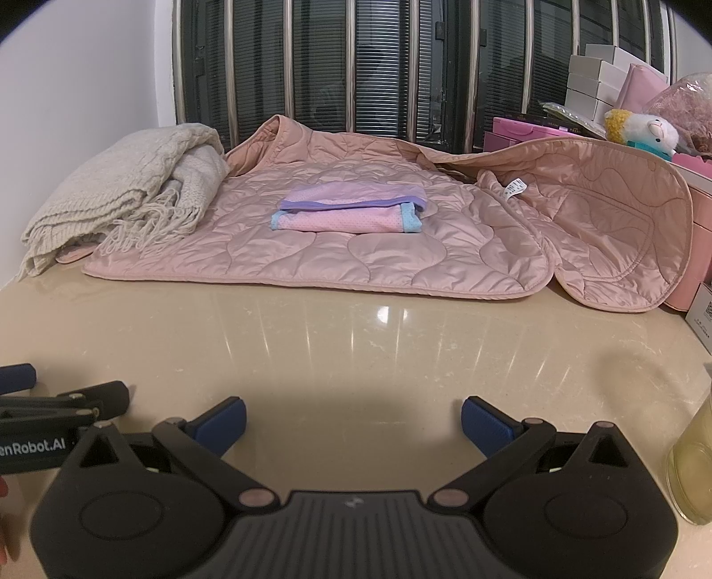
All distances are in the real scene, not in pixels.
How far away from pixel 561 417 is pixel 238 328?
206mm

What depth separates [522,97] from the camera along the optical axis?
22.07 inches

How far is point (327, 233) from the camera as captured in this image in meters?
0.319

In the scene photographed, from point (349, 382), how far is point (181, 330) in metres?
0.127

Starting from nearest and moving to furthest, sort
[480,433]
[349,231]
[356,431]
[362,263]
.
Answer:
[480,433] < [356,431] < [362,263] < [349,231]

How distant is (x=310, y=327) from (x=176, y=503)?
168 mm

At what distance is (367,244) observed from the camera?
29.5 cm

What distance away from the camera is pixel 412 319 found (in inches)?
8.64

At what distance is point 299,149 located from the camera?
0.621 metres

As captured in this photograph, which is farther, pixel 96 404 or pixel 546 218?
pixel 546 218

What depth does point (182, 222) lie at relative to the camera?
317 mm

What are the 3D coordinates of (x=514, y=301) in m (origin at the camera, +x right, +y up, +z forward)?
(0.122, 0.015, 0.237)

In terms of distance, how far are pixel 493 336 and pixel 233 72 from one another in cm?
74.4

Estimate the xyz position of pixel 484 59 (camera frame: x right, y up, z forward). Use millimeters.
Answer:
(286, 588, 526)

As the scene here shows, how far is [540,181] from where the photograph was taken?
42.0cm

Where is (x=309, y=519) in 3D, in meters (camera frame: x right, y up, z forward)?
(-0.008, -0.034, 0.049)

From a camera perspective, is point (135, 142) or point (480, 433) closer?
point (480, 433)

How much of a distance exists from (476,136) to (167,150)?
639mm

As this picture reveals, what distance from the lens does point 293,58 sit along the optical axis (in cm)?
53.3

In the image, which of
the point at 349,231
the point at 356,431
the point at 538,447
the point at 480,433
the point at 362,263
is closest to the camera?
the point at 538,447

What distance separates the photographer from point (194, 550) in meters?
0.038

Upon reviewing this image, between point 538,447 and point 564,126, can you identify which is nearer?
point 538,447

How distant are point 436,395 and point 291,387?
0.077 meters
